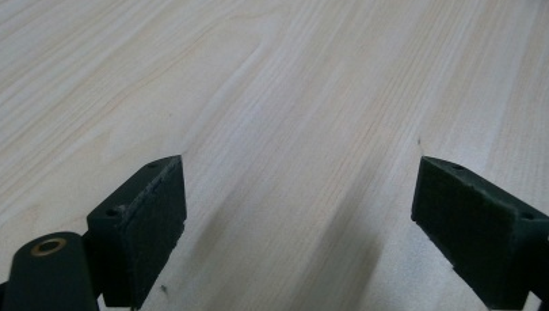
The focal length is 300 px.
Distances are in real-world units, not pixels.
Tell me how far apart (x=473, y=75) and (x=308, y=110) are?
0.091 meters

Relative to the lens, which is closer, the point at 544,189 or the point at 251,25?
the point at 544,189

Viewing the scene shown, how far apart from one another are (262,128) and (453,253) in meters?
0.088

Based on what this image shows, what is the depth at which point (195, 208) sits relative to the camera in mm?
121

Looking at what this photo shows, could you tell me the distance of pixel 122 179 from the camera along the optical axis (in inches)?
4.91

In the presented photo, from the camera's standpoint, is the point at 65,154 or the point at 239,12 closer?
the point at 65,154

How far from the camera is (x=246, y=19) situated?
164 mm

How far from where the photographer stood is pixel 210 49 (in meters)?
0.155

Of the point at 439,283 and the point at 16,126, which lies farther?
the point at 16,126

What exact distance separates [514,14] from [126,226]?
0.227 metres

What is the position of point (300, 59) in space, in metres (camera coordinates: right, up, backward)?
(0.013, 0.050, -0.153)

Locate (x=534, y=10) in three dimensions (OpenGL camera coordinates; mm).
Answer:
(154, 86, -173)

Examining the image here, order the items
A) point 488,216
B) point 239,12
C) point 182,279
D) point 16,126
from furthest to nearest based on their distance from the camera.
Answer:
point 239,12 > point 16,126 > point 182,279 > point 488,216

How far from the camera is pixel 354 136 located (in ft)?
0.446

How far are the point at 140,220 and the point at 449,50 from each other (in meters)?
0.172

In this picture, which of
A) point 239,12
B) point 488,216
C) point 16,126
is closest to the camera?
point 488,216

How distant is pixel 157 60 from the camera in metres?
0.151

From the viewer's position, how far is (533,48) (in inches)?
6.35

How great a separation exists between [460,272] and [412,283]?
39mm

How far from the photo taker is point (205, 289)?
109 millimetres

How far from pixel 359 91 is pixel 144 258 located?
0.394ft

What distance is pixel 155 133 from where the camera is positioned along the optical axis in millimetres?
134

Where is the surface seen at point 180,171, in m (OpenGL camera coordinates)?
(-0.029, -0.005, -0.092)
